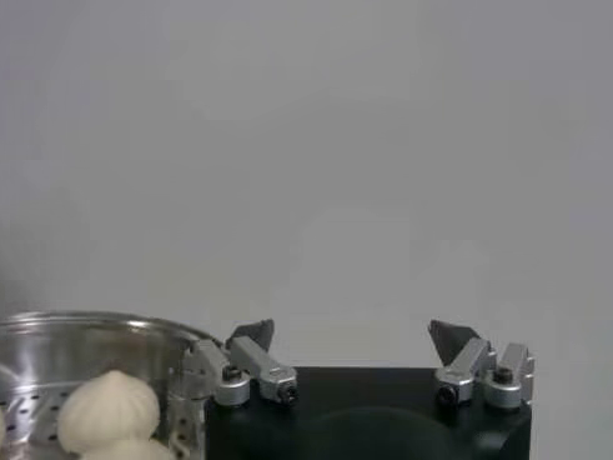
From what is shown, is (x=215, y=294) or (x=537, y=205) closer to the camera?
(x=537, y=205)

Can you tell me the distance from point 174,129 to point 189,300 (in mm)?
280

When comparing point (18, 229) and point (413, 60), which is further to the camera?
point (18, 229)

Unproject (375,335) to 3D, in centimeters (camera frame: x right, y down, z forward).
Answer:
(8.9, 13.5, 52.5)

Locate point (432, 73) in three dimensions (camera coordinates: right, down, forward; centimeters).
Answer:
(15.2, -18.8, 49.0)

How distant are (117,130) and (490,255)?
0.66 metres

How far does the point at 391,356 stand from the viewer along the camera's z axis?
1.686 ft

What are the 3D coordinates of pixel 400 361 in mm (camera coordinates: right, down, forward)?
(118, 165, 508)

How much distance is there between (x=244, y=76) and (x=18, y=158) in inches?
23.64

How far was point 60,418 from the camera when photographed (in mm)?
342

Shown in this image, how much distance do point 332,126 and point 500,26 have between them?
0.23 m

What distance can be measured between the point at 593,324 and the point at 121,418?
1.480 feet

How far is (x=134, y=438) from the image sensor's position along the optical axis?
341 millimetres

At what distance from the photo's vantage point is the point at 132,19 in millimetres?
735

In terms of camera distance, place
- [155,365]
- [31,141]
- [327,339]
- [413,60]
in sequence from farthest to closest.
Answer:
[31,141] > [327,339] > [413,60] > [155,365]

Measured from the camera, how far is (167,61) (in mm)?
697

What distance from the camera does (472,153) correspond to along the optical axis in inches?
18.27

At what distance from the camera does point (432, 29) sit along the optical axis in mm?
491

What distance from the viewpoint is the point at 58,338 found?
1.386 ft

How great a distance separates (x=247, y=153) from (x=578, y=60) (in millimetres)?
429

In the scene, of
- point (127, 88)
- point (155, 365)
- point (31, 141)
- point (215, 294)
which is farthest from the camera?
point (31, 141)

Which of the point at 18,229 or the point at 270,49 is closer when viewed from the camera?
the point at 270,49

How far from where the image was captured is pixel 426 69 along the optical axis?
49.4cm
